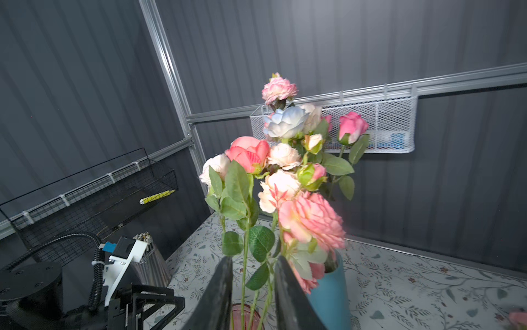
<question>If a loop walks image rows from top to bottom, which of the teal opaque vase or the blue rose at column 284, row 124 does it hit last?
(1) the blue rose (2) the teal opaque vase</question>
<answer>2</answer>
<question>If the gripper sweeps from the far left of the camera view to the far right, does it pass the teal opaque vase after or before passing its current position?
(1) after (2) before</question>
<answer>1</answer>
